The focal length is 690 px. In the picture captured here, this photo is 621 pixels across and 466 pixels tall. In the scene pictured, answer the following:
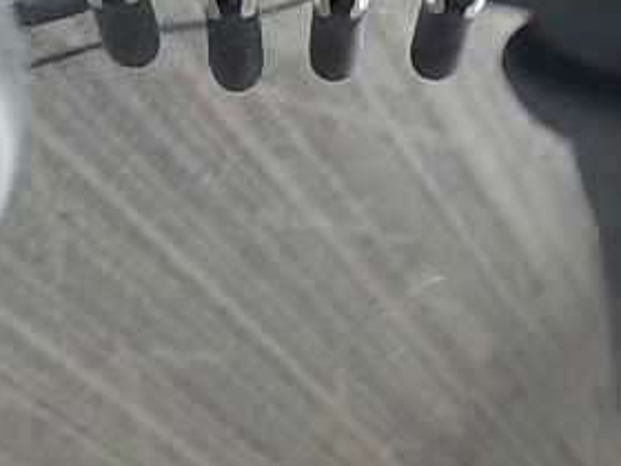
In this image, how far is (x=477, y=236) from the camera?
1009 millimetres

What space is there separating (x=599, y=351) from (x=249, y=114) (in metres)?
0.850

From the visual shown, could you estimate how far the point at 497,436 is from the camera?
1.127m

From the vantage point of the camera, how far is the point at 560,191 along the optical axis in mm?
1100

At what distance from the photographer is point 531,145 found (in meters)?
1.039

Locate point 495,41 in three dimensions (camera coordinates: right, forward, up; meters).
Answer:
(0.257, 0.955, 0.265)

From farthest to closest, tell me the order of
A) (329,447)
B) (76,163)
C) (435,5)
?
1. (329,447)
2. (76,163)
3. (435,5)

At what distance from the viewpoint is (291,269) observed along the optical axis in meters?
0.832

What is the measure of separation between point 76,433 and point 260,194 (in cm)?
31.8

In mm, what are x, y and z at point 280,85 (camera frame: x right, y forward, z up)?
(-33, 771, 163)

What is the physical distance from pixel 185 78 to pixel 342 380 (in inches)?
17.37

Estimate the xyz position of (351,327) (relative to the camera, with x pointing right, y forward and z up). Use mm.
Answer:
(54, 903, -123)

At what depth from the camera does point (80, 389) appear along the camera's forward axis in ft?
2.373

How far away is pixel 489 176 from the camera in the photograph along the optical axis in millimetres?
997

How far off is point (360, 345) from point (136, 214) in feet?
1.187

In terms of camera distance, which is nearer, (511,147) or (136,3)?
(136,3)

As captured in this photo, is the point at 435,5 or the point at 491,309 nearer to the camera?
the point at 435,5

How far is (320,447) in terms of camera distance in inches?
36.13

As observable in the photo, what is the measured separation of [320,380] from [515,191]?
41.4cm

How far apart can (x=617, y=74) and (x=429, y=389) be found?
98.5 centimetres

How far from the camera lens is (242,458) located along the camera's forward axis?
85.2 cm

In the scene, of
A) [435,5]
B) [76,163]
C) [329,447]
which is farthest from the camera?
[329,447]

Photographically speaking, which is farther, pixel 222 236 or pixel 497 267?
pixel 497 267
